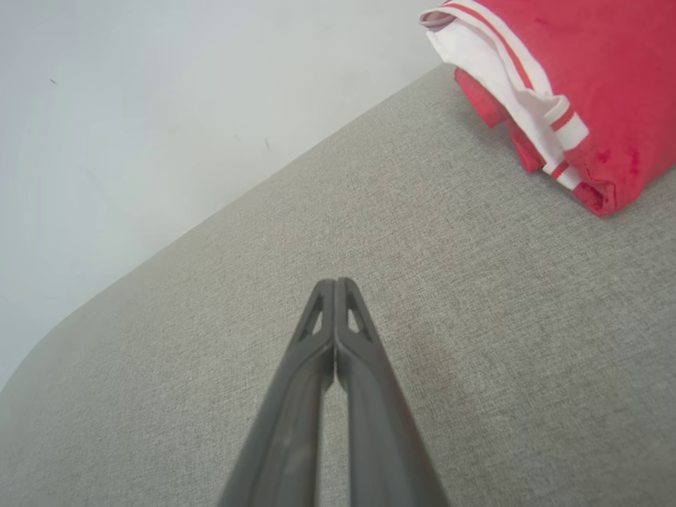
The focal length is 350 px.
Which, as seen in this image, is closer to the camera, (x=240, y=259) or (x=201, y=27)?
(x=240, y=259)

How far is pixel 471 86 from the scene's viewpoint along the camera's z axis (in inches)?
7.73

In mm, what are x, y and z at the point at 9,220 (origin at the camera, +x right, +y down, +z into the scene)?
(-589, -59, 626)

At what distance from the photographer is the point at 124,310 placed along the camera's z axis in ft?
1.246

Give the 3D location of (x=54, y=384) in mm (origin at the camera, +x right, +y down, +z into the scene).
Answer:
(-296, 137, 352)

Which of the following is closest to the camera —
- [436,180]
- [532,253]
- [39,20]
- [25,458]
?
[532,253]

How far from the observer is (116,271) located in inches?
27.35

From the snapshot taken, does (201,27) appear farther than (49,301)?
No

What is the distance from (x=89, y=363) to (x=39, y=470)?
0.098m

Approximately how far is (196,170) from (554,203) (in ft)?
1.875

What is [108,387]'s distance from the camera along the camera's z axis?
28.4 cm

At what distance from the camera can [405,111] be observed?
331mm

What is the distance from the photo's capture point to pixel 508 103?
0.575 feet

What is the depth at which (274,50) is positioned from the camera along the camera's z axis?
523 mm

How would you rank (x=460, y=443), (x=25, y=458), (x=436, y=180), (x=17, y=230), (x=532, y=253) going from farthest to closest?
(x=17, y=230) → (x=25, y=458) → (x=436, y=180) → (x=532, y=253) → (x=460, y=443)

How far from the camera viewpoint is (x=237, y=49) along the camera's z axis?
52.0 centimetres

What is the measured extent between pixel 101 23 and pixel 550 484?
0.677 meters

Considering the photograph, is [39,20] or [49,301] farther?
[49,301]

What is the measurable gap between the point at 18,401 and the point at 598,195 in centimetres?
56.6

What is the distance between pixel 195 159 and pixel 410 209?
489 mm

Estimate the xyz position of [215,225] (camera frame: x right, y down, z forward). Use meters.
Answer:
(-0.143, -0.032, 0.414)

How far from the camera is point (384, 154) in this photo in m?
0.291

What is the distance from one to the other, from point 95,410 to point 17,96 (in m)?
0.529
